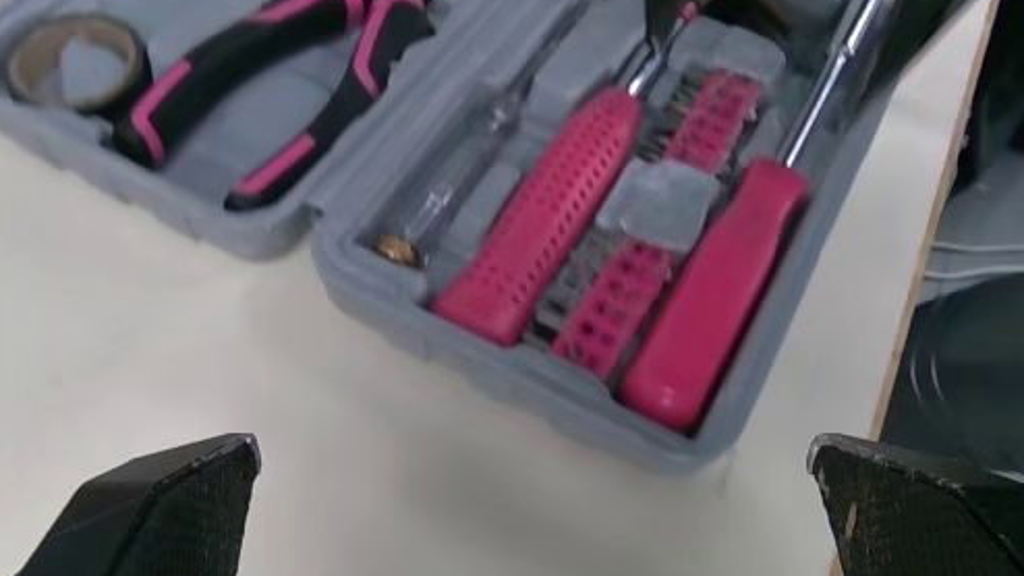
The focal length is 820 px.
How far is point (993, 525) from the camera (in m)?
0.069
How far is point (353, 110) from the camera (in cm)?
24.2
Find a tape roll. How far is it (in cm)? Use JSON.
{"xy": [77, 59], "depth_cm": 24.9}
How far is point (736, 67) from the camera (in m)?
0.261
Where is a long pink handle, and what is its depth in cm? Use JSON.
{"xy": [712, 297], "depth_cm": 21.3}
